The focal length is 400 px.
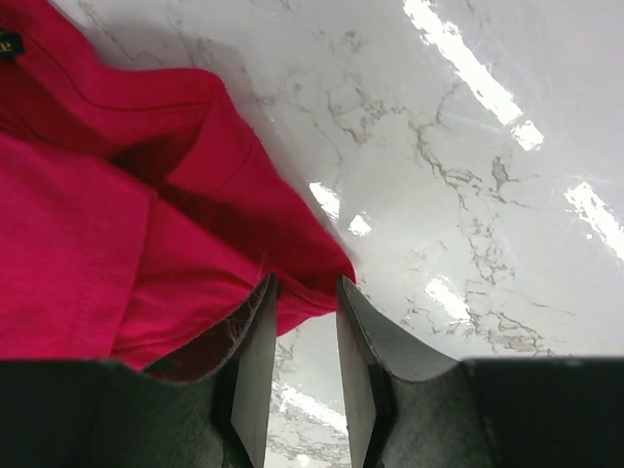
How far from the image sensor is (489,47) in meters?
0.121

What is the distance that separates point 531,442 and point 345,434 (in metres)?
0.250

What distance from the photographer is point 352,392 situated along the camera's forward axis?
9.4 cm

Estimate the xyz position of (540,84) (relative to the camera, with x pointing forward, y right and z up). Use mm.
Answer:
(126, 72, 47)

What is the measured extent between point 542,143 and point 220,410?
0.134 meters

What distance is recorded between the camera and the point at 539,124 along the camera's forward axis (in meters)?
0.133

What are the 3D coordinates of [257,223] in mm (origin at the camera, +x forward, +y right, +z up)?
(155, -21, 4)

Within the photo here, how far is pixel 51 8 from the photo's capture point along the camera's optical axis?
12.2cm

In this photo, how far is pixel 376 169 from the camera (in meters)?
0.147

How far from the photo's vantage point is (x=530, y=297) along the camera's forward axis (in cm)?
17.7

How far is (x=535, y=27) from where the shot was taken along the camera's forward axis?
0.383 ft

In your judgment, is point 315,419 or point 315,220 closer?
point 315,220

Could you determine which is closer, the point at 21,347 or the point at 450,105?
the point at 450,105

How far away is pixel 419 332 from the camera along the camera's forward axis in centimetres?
19.5

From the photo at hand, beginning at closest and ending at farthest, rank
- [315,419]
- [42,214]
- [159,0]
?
1. [159,0]
2. [42,214]
3. [315,419]

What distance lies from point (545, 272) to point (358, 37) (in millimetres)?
123

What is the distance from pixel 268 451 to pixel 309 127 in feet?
0.759

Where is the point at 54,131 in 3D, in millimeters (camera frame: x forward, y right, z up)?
(135, -88, 35)

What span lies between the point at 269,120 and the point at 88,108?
0.195 feet

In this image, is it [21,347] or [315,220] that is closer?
[315,220]

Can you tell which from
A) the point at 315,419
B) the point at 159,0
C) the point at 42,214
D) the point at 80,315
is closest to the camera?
the point at 159,0

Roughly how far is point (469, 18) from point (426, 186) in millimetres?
57

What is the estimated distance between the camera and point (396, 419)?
0.174 feet
